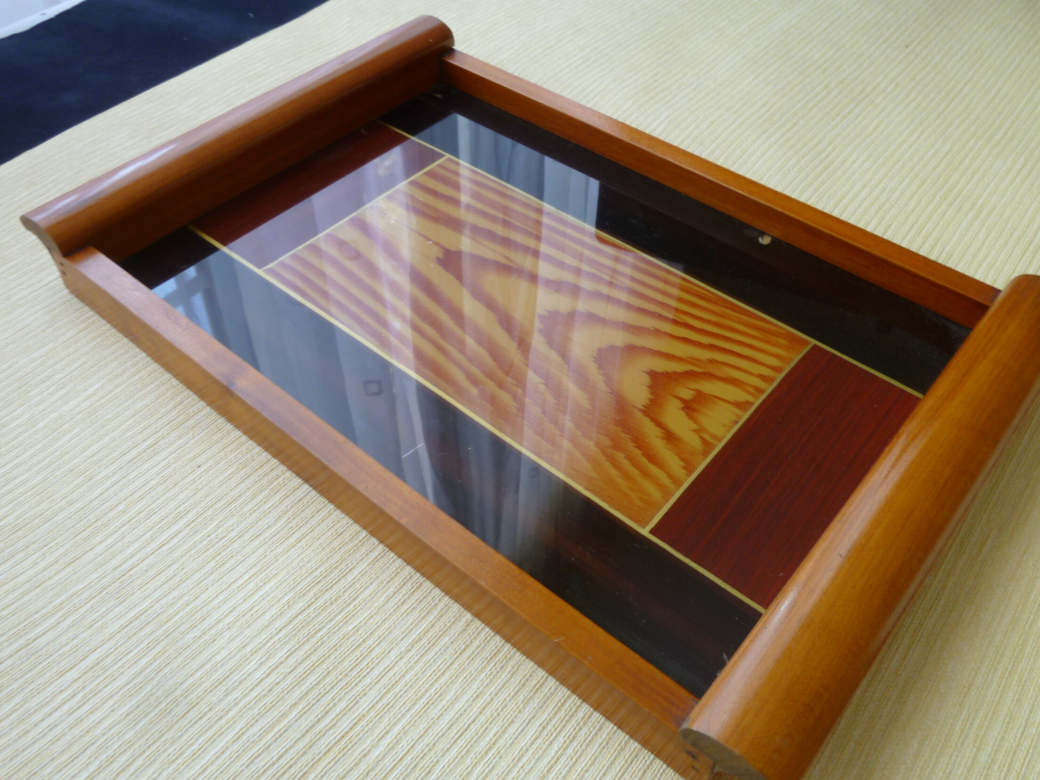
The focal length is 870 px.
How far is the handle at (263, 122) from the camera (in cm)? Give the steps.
Opposite edges: (48, 248), (452, 44)
Physical span ~ 26.9 cm
Apparent span = sqrt((452 - 48)**2 + (248 - 44)**2) = 453 px
Depth = focal length * physical span / apparent span = 870 * 26.9 / 453 = 51.7 cm
